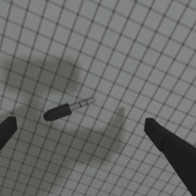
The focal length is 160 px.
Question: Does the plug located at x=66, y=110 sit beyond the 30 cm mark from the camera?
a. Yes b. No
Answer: b

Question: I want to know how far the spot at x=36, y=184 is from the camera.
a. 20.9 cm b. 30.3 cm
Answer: a

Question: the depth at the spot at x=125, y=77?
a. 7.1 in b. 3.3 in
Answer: a

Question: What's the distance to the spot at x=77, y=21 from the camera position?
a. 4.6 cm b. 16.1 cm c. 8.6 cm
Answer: b

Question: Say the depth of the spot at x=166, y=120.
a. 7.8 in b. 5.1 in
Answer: a

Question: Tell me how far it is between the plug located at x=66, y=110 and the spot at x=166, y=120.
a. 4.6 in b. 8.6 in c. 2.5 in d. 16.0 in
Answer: a

